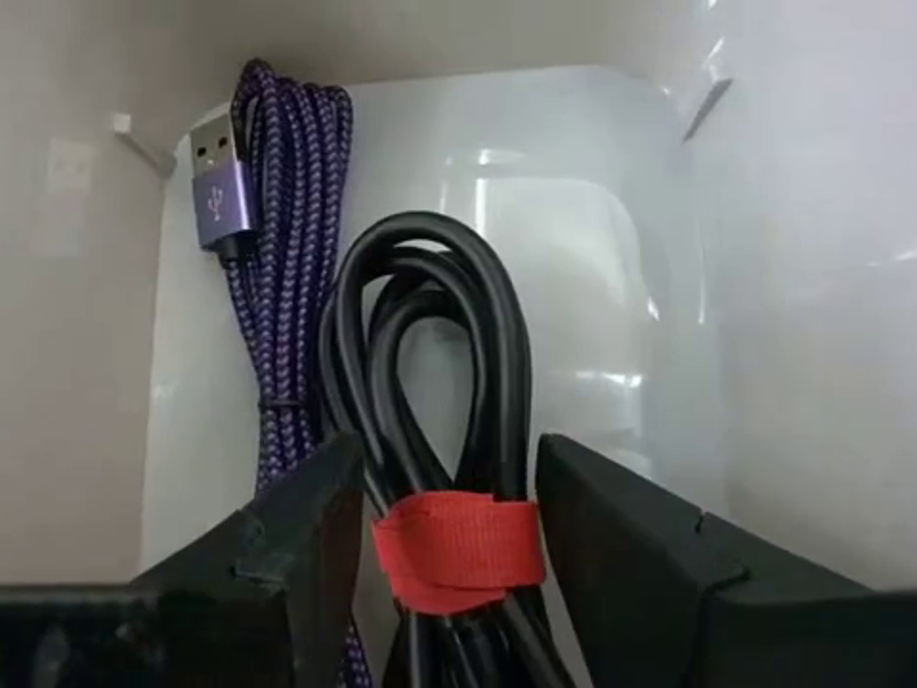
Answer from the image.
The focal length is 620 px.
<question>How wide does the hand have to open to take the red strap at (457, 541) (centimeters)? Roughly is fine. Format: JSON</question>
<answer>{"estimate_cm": 2}</answer>
